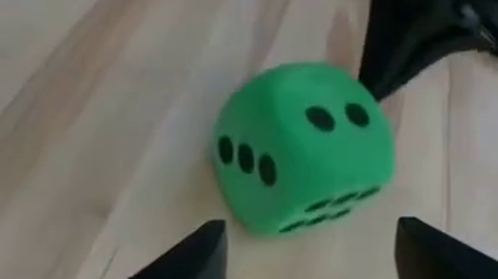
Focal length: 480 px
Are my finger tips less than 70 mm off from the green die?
no
